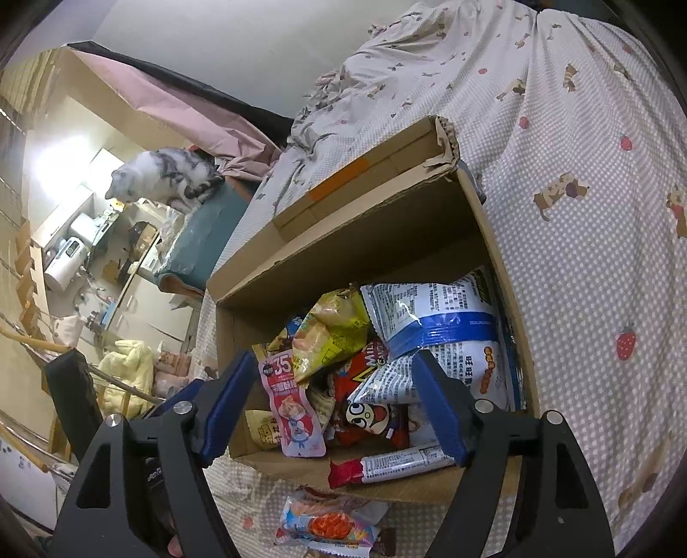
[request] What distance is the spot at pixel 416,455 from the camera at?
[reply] 14.5 cm.
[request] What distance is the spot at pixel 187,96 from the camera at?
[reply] 84.6 cm.
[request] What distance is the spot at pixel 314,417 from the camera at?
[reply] 22.4 cm.
